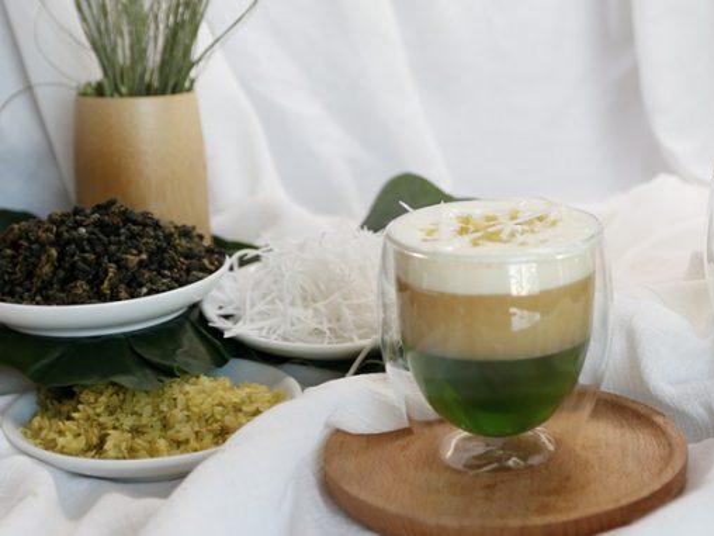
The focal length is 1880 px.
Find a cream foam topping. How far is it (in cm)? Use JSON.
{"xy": [494, 246], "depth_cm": 71.3}
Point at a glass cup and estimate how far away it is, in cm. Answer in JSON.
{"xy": [495, 327], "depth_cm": 71.2}
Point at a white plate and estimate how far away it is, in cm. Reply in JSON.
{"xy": [287, 346], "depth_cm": 87.7}
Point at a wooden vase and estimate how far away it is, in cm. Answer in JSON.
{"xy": [144, 155], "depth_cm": 99.9}
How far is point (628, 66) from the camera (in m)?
1.271
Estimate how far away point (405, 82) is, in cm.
119.4
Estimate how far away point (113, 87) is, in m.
1.012
